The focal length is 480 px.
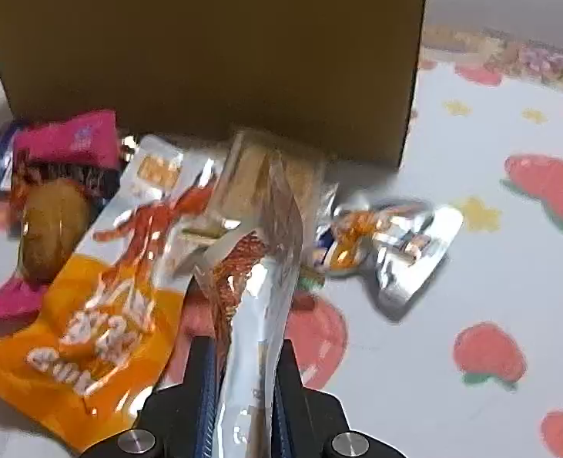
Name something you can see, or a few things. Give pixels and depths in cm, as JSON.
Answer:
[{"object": "silver packet", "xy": [244, 457], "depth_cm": 8.8}]

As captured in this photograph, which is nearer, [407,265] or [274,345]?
[274,345]

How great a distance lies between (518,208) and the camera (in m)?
0.24

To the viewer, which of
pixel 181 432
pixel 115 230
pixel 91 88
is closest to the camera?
pixel 181 432

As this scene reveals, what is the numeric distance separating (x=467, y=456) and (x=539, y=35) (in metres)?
2.05

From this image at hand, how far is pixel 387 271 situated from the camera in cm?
20.7

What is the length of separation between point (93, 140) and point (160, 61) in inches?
2.96

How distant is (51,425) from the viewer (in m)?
0.15

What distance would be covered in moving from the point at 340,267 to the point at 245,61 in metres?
0.12

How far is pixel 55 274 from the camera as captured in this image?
192 mm

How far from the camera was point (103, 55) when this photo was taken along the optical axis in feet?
0.87

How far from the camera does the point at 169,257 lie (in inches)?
7.99

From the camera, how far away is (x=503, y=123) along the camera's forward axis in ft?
1.02

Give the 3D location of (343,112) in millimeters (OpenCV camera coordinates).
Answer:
(34, -64, 255)

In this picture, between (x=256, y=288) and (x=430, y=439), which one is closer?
(x=256, y=288)

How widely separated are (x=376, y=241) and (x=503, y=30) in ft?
6.37

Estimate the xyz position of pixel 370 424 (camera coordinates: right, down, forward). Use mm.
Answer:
(33, 70, 158)

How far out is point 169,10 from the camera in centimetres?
23.4
